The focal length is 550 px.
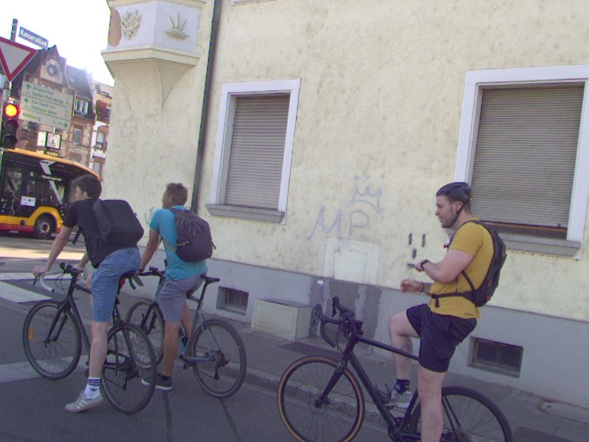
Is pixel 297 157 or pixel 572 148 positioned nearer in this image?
pixel 572 148

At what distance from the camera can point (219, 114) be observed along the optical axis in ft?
29.7

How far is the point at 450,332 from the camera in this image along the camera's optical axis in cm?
339

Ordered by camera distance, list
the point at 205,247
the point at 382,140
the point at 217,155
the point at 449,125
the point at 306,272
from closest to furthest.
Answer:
1. the point at 205,247
2. the point at 449,125
3. the point at 382,140
4. the point at 306,272
5. the point at 217,155

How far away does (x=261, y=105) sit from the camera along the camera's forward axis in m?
8.77

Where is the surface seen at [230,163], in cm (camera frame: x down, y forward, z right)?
(-90, 901, -102)

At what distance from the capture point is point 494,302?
3526mm

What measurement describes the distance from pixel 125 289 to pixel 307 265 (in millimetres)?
3815

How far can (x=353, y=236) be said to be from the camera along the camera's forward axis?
296 inches

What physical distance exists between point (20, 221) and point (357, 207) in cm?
1750

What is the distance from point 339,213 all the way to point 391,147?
1.13 metres

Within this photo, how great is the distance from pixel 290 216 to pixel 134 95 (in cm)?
407

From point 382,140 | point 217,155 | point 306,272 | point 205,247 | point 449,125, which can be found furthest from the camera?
point 217,155

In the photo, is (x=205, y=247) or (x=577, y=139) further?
(x=577, y=139)

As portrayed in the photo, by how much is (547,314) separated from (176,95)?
675 cm

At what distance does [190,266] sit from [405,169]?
3347 millimetres

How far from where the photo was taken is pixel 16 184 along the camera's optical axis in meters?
20.7

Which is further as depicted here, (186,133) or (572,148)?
(186,133)

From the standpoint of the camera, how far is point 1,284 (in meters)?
9.70

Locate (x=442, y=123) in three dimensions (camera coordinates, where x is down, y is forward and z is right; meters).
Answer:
(-1.19, 6.94, 1.89)

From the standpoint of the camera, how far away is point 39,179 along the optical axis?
71.0 ft

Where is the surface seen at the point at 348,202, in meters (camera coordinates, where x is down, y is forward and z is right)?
(-0.24, 7.60, 0.75)

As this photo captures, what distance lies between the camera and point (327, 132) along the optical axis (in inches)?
310
